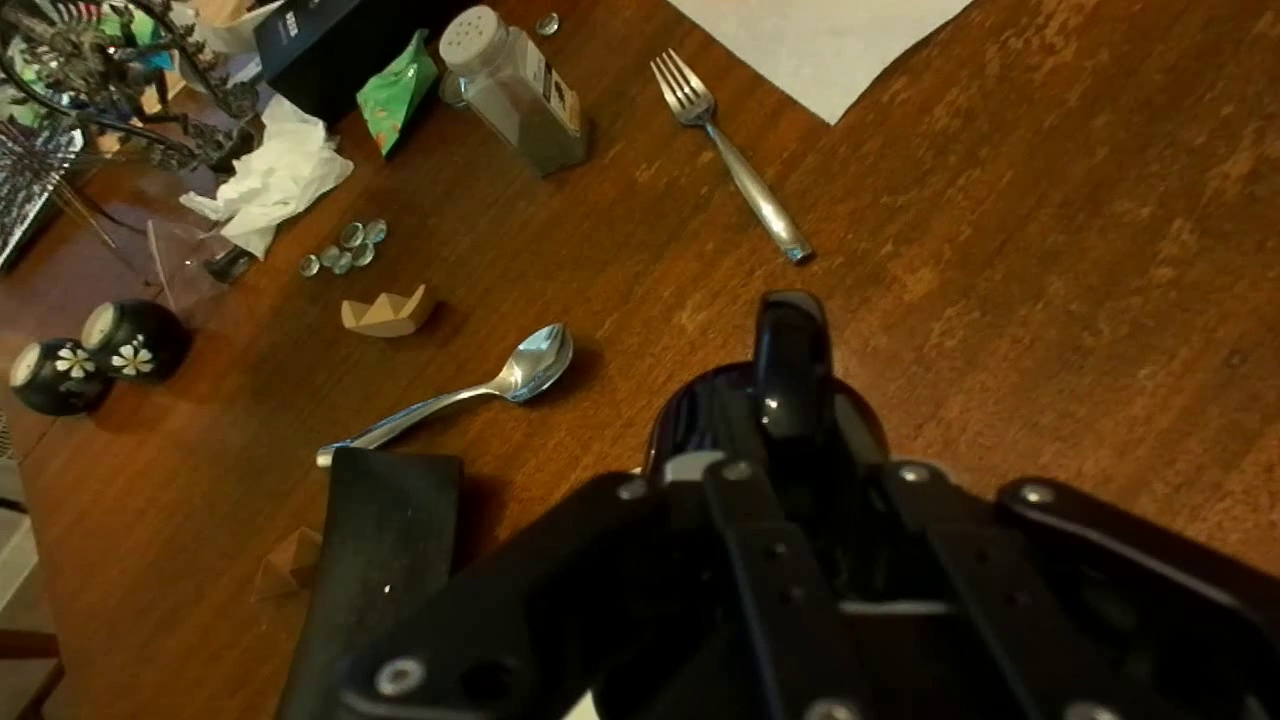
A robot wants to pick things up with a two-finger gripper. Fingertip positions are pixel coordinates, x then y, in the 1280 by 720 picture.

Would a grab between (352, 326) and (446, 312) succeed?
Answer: Yes

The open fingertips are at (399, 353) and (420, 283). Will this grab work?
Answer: Yes

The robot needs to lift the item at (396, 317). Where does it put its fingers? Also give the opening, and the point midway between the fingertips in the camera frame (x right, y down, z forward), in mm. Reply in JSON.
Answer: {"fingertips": [[391, 349], [404, 289]], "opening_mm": 45, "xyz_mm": [-169, -29, 501]}

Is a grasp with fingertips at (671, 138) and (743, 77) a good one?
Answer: No

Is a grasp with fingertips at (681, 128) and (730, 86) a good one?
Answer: No

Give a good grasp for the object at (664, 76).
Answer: [[649, 103], [700, 59]]

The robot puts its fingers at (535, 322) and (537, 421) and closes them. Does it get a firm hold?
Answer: Yes

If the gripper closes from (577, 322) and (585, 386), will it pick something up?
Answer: Yes

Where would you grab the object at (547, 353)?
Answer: [[539, 314], [551, 424]]

